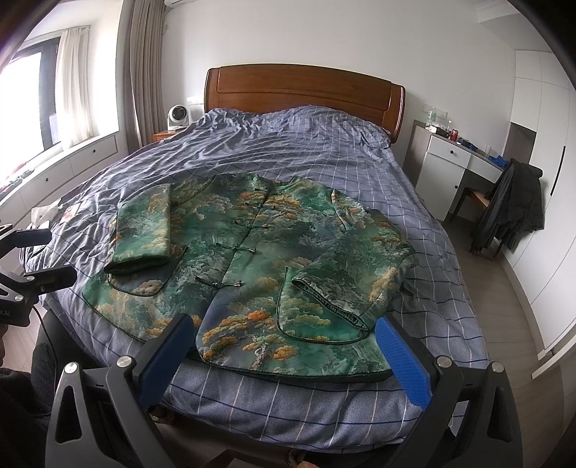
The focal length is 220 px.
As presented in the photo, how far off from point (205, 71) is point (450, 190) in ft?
8.81

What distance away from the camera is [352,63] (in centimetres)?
142.7

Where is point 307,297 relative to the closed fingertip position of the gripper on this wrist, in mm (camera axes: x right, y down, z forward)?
(38, 41, 217)

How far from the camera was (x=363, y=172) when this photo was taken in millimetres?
926

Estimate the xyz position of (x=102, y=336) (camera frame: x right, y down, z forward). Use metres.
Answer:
(-0.336, 0.164, 0.288)

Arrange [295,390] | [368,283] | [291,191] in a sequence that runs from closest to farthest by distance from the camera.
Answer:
[295,390], [368,283], [291,191]

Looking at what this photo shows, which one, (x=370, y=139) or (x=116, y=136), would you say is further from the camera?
(x=116, y=136)

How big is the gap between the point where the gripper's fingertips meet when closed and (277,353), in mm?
176

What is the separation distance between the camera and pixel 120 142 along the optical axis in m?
1.74

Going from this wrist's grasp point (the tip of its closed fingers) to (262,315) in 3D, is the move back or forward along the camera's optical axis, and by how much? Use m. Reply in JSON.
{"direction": "forward", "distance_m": 0.187}

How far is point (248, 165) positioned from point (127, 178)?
51.9 centimetres

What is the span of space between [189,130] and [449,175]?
2122 millimetres

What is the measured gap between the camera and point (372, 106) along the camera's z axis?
5.076 ft

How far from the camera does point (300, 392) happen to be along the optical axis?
0.863 feet

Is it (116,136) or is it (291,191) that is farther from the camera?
(116,136)

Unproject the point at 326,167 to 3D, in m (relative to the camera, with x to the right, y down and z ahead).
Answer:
(0.193, -0.357, 0.918)

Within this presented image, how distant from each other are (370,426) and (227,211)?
21.41 inches

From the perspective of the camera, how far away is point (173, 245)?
416 millimetres

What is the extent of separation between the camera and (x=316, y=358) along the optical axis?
0.27m

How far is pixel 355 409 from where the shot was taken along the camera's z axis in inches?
9.53

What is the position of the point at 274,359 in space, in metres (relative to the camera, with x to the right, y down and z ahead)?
(-0.011, 0.144, 0.265)

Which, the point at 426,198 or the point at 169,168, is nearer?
the point at 169,168

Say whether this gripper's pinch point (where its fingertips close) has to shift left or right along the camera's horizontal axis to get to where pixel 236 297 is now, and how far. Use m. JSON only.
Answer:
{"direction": "left", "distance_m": 0.072}

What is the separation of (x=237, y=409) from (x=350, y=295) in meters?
0.24

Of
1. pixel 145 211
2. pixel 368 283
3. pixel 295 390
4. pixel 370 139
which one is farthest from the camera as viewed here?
pixel 370 139

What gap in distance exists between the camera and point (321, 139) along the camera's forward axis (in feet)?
4.48

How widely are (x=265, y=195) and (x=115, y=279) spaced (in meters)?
0.46
